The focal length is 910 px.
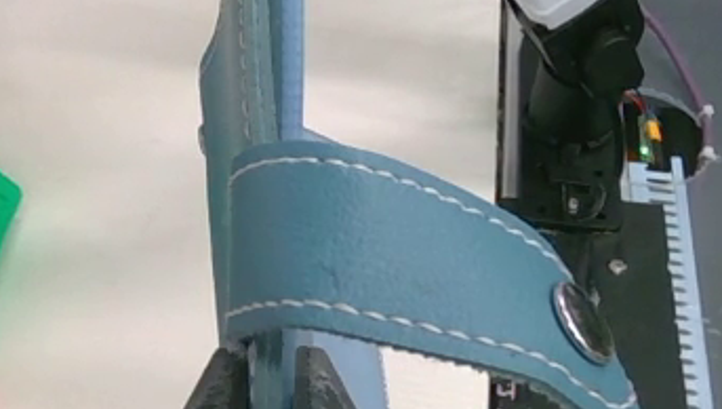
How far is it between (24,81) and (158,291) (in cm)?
24.3

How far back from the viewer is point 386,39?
767 mm

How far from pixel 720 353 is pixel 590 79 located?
190 mm

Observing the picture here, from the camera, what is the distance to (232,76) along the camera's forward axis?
12.3 centimetres

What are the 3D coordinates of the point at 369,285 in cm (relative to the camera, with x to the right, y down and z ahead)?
(0.1, 0.8, 9.2)

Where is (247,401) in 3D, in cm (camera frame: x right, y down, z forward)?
(-1.5, 2.5, 11.5)

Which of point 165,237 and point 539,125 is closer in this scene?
point 165,237

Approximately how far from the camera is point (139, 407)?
1.752ft

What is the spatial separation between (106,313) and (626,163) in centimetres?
38.5

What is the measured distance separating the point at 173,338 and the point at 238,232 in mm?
482

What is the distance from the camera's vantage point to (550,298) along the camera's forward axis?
0.098m

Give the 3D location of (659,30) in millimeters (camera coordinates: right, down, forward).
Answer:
(244, -142, 783)

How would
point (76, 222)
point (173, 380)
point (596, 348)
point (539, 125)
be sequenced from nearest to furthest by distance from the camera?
point (596, 348)
point (173, 380)
point (76, 222)
point (539, 125)

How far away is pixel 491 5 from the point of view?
0.800m

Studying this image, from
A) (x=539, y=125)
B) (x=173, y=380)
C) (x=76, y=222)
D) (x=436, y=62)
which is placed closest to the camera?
(x=173, y=380)

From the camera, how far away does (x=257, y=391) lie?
115 millimetres

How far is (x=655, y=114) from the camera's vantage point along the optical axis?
0.715 metres

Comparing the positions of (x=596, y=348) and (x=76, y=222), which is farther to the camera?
(x=76, y=222)

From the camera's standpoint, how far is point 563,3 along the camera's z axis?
0.557 m

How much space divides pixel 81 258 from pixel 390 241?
54.6 centimetres

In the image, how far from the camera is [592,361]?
0.097m

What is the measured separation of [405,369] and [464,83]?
0.266 meters

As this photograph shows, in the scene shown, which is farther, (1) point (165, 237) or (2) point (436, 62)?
(2) point (436, 62)
